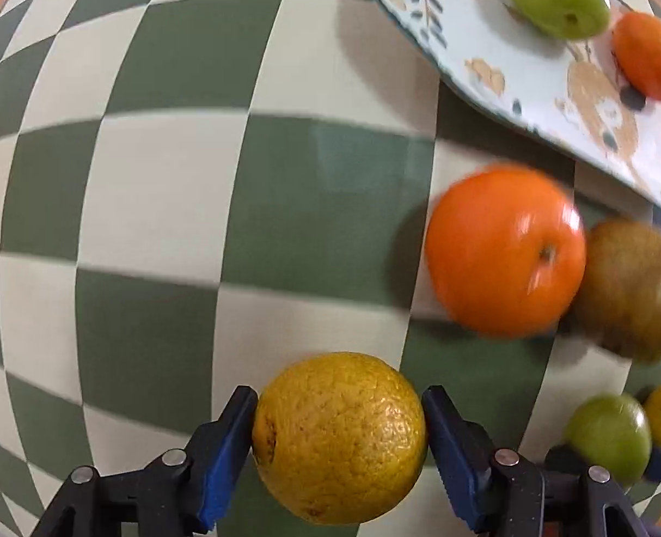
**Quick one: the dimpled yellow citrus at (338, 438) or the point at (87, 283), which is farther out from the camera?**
point at (87, 283)

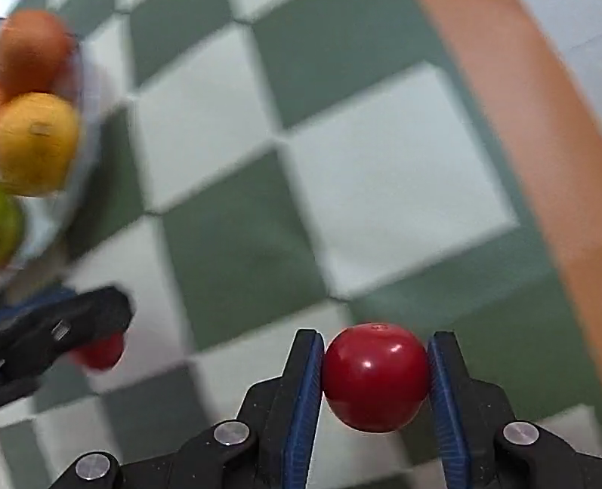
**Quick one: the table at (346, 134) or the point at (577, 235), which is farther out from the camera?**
table at (346, 134)

